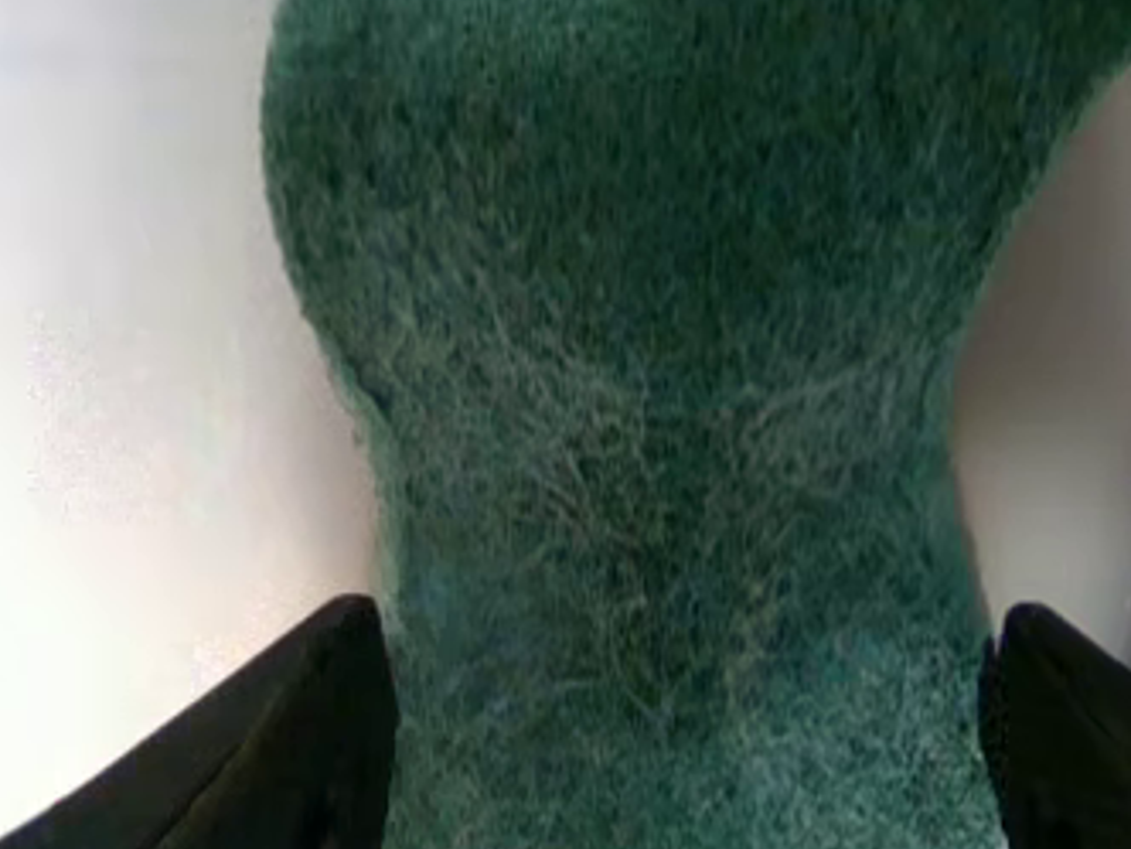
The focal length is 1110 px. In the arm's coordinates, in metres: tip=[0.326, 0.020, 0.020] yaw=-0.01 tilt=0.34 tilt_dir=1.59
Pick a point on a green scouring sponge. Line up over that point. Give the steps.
Green scouring sponge: at (683, 267)
Spot straight below the gripper: (679, 658)
Error right in the picture ~ 0.001 m
Error up in the picture ~ 0.035 m
Picture right, in the arm's axes = (cos(yaw), sin(yaw)) = (cos(-0.01), sin(-0.01)) = (1.000, -0.010)
Picture up, in the arm's axes = (-sin(yaw), cos(yaw)) = (0.010, 1.000)
Move = error right * picture right + error up * picture up = 0.001 * (1.000, -0.010) + 0.035 * (0.010, 1.000) = (0.001, 0.035) m
New position = tip + move = (0.326, 0.020) + (0.001, 0.035) = (0.327, 0.055) m
Distance to move = sqrt(0.001**2 + 0.035**2) = 0.035 m
Already lined up (within 0.02 m)? 0.035 >= 0.02, so no
